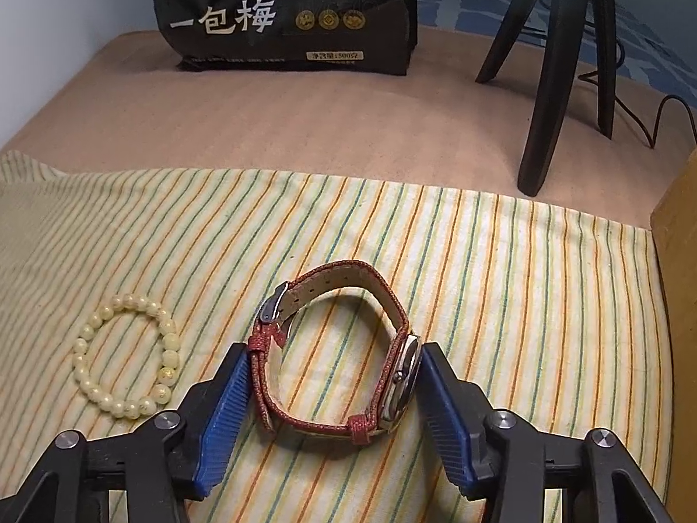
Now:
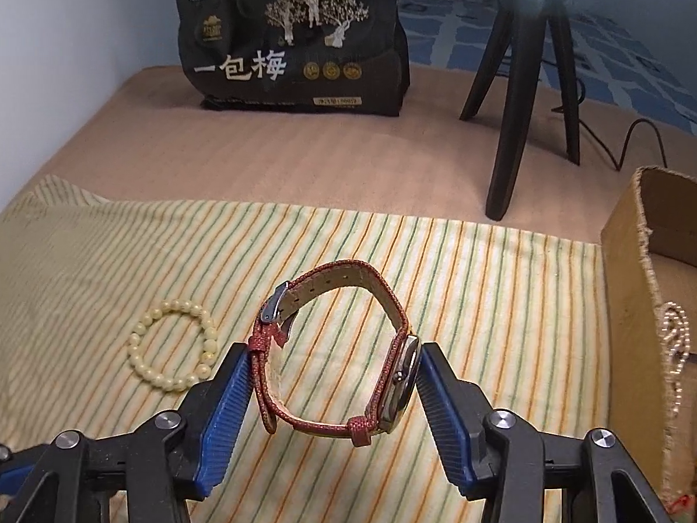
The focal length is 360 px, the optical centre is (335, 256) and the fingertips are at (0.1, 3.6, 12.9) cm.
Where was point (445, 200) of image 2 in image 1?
[472, 168]
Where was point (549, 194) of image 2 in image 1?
[588, 168]
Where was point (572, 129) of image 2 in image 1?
[607, 97]
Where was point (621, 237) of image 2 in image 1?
[689, 222]
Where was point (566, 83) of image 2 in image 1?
[605, 45]
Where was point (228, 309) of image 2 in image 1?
[194, 307]
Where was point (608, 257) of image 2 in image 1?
[664, 245]
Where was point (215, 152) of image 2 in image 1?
[190, 114]
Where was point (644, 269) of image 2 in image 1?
out of view
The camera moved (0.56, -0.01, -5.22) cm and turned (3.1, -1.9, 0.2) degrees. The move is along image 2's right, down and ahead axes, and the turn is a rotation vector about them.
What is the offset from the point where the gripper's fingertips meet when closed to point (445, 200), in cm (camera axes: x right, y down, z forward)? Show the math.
Match in image 1: (472, 168)
Lens distortion: too large to triangulate
Depth by eye: about 23.6 cm
Right of the camera: about 7.5 cm
Down from the camera: about -3.9 cm
Offset = (right, down, depth) - fingertips = (7.5, -3.9, 23.6) - (0.1, 3.6, 12.9) = (7.4, -7.5, 10.7) cm
Between the fingers? no
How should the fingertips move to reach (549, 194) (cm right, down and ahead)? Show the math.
Match in image 1: (588, 168)
Lens distortion: too large to triangulate
Depth by eye: about 23.3 cm
Right of the camera: about 16.2 cm
Down from the camera: about -4.7 cm
Offset = (right, down, depth) - fingertips = (16.2, -4.7, 23.3) - (0.1, 3.6, 12.9) = (16.1, -8.3, 10.4) cm
Between the fingers? no
